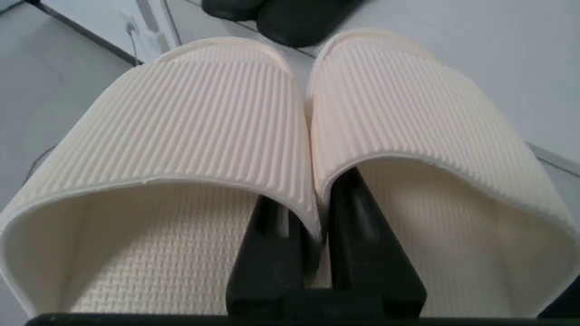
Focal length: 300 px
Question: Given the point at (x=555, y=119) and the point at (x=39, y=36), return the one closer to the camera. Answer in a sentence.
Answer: That would be the point at (x=555, y=119).

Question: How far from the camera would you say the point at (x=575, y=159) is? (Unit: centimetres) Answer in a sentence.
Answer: I'd estimate 27 centimeters.

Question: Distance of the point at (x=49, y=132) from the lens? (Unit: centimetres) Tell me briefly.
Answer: Estimated at 132 centimeters.

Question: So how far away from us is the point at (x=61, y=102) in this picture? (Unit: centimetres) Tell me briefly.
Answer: About 138 centimeters.

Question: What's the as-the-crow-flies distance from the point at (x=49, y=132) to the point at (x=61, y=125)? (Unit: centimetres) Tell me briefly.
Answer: 6 centimeters or so.

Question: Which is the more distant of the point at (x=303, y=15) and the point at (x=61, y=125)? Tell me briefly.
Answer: The point at (x=61, y=125).

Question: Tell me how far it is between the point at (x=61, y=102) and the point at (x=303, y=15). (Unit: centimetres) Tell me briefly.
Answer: approx 152 centimeters

